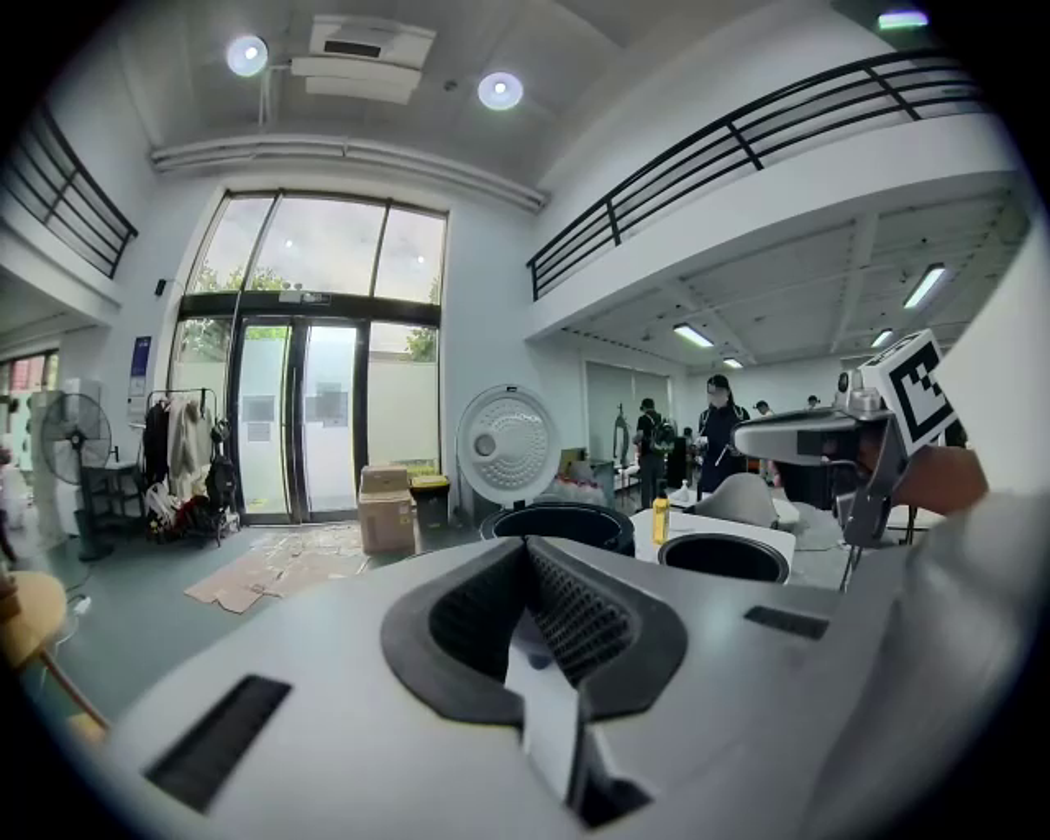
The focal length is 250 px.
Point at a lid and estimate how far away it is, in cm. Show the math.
Location: (506, 443)
Opposite edges: (509, 386), (509, 506)
Size in the image = 506 - 386 = 120 px
Actual size ≈ 29.2 cm
Distance = focal length * actual size / size in the image = 250 * 29.2 / 120 = 60.8 cm
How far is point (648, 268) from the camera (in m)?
2.19
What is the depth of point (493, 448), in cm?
58.0
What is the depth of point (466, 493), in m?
3.21
